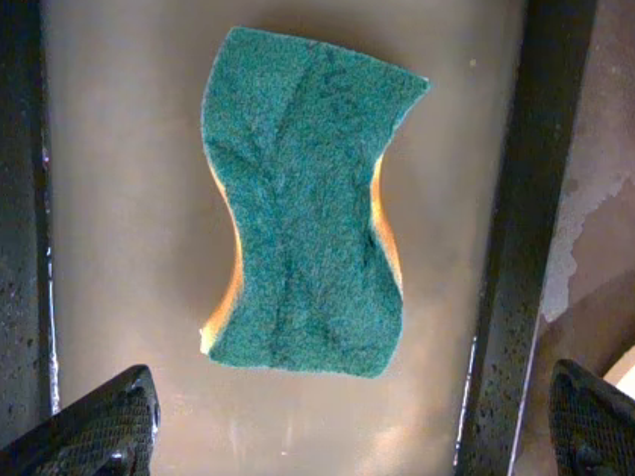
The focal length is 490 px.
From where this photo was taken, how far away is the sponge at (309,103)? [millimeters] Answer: 159
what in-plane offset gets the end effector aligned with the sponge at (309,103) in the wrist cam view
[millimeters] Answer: left 14, up 35
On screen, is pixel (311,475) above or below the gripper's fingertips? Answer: below
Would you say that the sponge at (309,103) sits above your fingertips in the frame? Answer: yes
